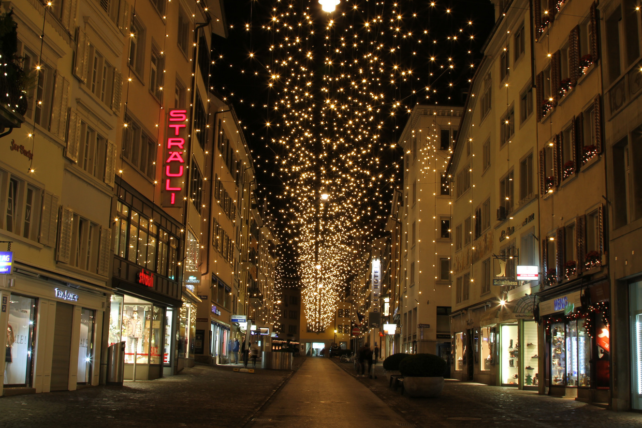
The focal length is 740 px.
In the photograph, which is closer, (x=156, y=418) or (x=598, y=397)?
(x=156, y=418)

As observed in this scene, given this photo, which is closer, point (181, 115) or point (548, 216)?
point (548, 216)

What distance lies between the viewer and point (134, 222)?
27.7 metres

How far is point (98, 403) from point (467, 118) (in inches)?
1175

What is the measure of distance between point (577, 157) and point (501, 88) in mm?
12058

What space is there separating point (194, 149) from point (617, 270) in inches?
920

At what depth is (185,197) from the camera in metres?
34.2

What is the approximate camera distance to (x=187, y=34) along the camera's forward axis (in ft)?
116

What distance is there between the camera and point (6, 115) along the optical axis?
1552 centimetres

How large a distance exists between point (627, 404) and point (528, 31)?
1603cm

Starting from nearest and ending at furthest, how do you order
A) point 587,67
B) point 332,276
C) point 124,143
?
1. point 587,67
2. point 124,143
3. point 332,276

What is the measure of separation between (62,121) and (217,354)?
112 feet

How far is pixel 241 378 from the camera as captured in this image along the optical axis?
3197 centimetres

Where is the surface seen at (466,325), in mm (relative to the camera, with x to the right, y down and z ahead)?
(7869, 6050, 40089)

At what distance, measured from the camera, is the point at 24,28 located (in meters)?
18.1

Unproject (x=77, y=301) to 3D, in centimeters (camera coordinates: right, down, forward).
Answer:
(-726, 259, 2194)

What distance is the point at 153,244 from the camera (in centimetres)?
3020

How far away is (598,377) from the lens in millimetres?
20801

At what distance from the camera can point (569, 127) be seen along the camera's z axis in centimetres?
2383

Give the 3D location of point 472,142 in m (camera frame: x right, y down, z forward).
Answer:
(8.26, -3.87, 40.30)

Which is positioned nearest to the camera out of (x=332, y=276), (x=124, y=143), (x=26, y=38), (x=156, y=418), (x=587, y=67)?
(x=156, y=418)

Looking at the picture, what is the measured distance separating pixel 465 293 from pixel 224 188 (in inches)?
780

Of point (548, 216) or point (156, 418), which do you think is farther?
point (548, 216)
